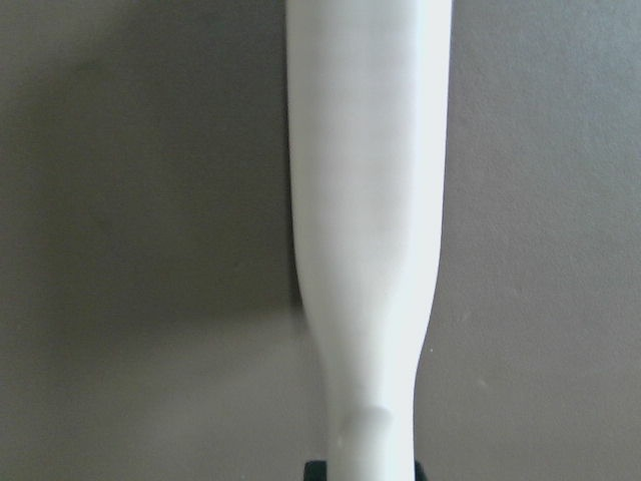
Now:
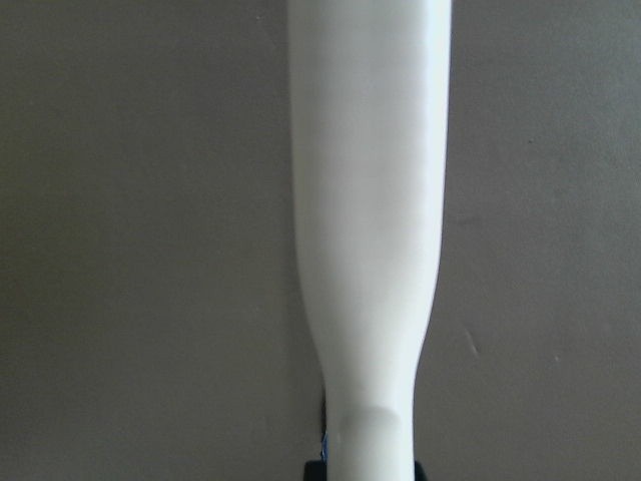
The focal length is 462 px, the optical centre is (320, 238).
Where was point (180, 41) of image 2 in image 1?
out of view
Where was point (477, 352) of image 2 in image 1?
[126, 259]
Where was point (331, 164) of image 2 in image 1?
moved
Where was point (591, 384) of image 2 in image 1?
[286, 298]
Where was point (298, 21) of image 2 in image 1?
moved
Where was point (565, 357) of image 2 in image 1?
[247, 261]
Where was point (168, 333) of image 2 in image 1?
out of view
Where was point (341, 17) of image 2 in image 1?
moved
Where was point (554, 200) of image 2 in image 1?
[208, 28]
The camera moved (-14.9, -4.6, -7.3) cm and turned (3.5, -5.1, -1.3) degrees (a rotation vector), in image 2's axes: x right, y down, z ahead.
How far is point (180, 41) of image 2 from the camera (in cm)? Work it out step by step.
Same point in image 1: out of view, so can't triangulate
Depth by eye ≈ 25.6 cm
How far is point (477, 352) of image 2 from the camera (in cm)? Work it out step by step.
Same point in image 1: (126, 259)
Lens distortion: small
Corrected for the turn = (126, 259) rotated by (-3.5, 5.1, 1.3) degrees = (171, 282)
Parallax in x = 171 - 477 = -306 px
Pixels from centre = 171 - 320 = -149 px
Depth = (focal length * move right - pixels from centre * move ahead) / parallax = (462 * (-14.9) - (-149) * (-7.3)) / (-306) = (-6883.8 - 1087.7) / (-306) = -7971.5 / (-306) = 26.1 cm
